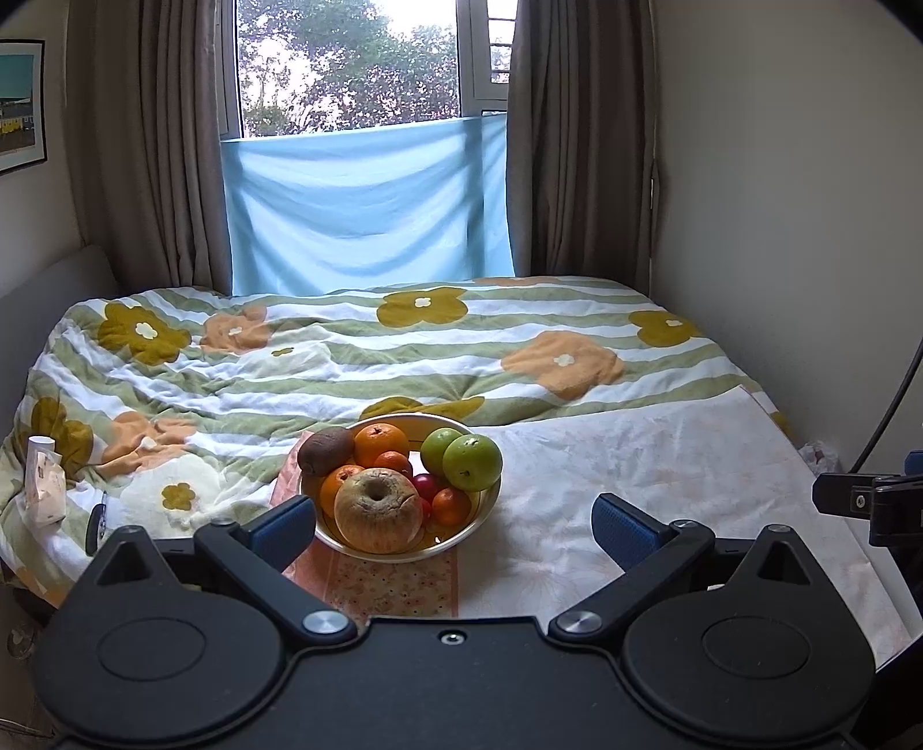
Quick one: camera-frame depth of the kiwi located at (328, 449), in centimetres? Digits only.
40.9
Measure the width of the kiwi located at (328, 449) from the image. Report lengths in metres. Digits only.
0.040
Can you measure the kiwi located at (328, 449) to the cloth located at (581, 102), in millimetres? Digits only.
1493
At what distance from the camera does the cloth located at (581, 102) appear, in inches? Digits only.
47.9
